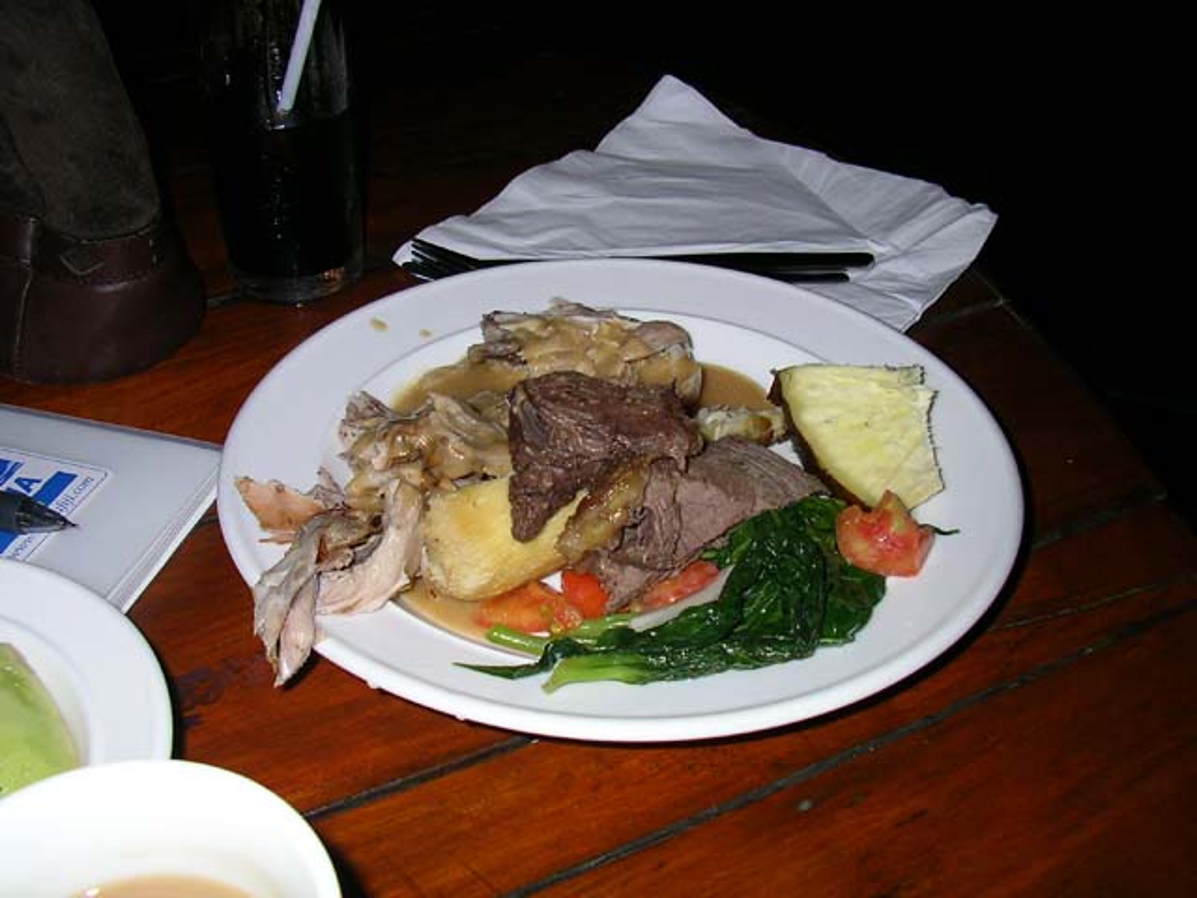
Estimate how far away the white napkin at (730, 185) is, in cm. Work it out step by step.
Opposite edges: (427, 226), (947, 290)
Actual size ≈ 26.6 cm
Apparent size = √((947 - 427)² + (290 - 226)²) = 524 px
Focal length ≈ 1280 px
Distance from the camera = focal length · actual size / apparent size = 1280 · 26.6 / 524 = 65.0 cm
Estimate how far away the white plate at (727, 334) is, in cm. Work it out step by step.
Opposite edges: (218, 502), (1022, 502)
Actual size ≈ 28.8 cm
Apparent size = 1022 - 218 = 804 px
Distance from the camera = focal length · actual size / apparent size = 1280 · 28.8 / 804 = 45.9 cm
